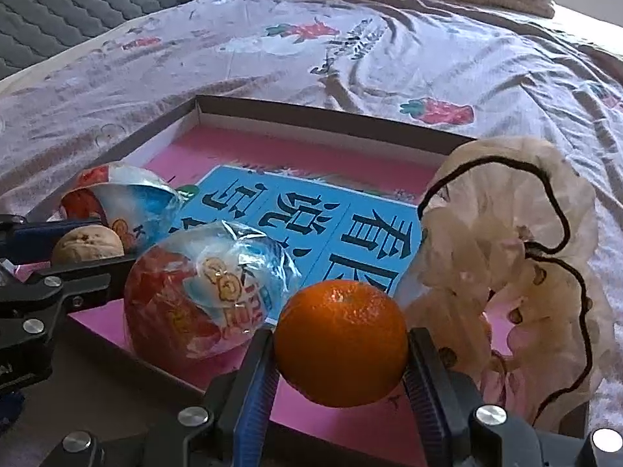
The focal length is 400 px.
<question>If the gripper is at the image centre, which way, right or left, must it move in the image to get away from the white pouch?
1. right 2. left</question>
<answer>2.</answer>
<question>An arrow in the image starts at the white pouch and ends at the tangerine seen at [342, 335]. Ignoring vertical movement, which way does it point, right or left?
1. left 2. right</question>
<answer>1.</answer>
